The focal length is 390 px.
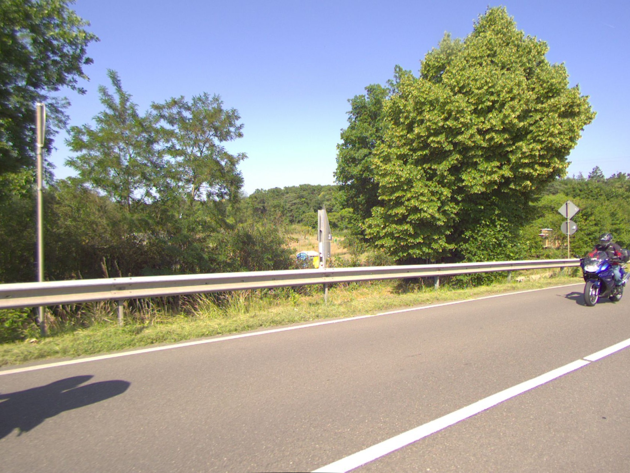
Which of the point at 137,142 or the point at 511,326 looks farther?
the point at 137,142

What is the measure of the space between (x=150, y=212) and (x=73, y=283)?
12.3 feet

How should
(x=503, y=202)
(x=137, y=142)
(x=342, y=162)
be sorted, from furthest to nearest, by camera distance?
1. (x=342, y=162)
2. (x=503, y=202)
3. (x=137, y=142)

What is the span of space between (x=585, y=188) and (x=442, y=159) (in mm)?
74888

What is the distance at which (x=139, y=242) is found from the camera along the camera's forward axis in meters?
15.7

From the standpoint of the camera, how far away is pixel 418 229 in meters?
15.8

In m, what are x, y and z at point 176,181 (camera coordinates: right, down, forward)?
(-5.78, -2.21, 15.94)

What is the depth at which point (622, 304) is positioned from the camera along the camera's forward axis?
370 inches

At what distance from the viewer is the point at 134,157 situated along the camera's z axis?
48.6ft

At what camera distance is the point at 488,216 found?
654 inches

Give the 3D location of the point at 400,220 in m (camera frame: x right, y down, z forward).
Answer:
(3.49, -0.63, 16.13)

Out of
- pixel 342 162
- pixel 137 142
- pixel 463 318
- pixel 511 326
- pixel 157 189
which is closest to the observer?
pixel 511 326

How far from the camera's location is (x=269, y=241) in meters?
18.2

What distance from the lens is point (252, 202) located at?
19.7m

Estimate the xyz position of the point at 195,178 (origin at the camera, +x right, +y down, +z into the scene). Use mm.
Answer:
(-5277, -2430, 16843)

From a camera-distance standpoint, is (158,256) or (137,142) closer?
(137,142)

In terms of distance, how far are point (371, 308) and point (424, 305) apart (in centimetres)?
141

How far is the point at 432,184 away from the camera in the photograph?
49.9ft

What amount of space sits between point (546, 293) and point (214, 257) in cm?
1288

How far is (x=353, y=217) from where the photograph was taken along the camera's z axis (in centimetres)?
2518

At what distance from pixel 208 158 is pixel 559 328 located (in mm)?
12979

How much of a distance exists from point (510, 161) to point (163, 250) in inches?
556

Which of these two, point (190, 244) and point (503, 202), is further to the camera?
point (503, 202)
